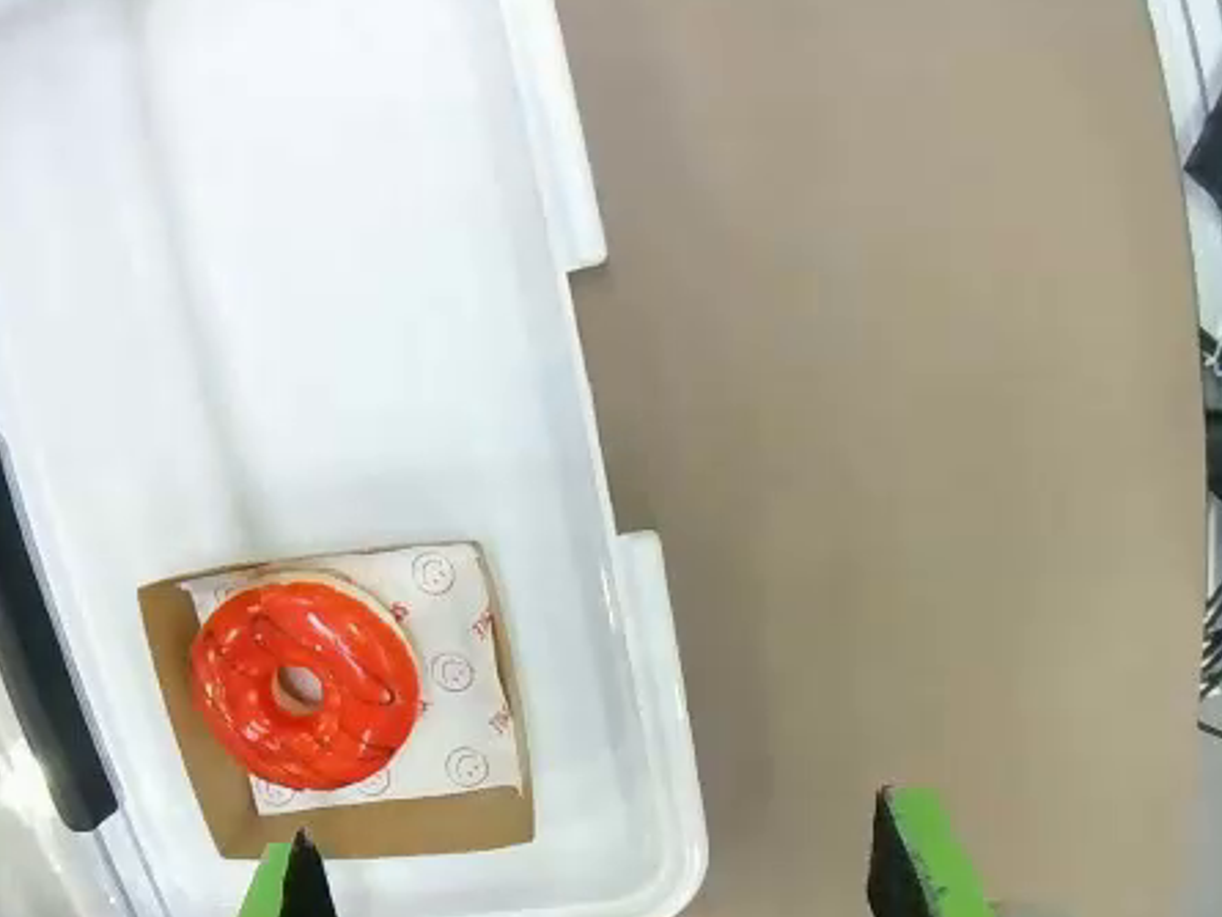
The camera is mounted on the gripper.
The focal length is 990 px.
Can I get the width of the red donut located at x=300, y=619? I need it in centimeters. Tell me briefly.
The width across the red donut located at x=300, y=619 works out to 9.0 cm.
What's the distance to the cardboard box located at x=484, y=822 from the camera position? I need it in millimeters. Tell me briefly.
The cardboard box located at x=484, y=822 has a depth from the camera of 399 mm.
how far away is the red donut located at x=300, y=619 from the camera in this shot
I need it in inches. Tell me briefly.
Along the camera's viewing axis, the red donut located at x=300, y=619 is 14.5 in out.
